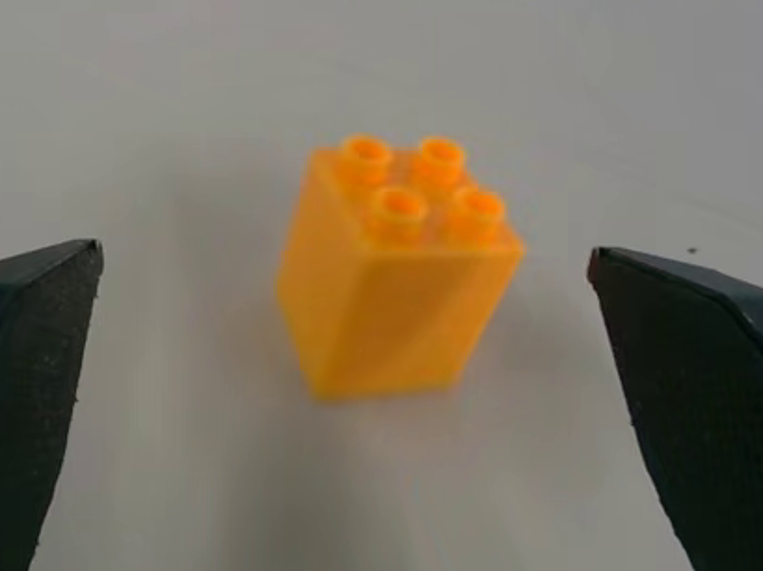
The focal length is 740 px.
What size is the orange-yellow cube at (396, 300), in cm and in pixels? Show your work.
Actual size ≈ 5.4 cm
Edge pixels: (390, 394), (407, 149)
Size in pixels = sqrt((407 - 390)^2 + (394 - 149)^2) = 246 px
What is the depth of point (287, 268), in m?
0.17
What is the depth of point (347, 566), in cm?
12.4
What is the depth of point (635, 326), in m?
0.09
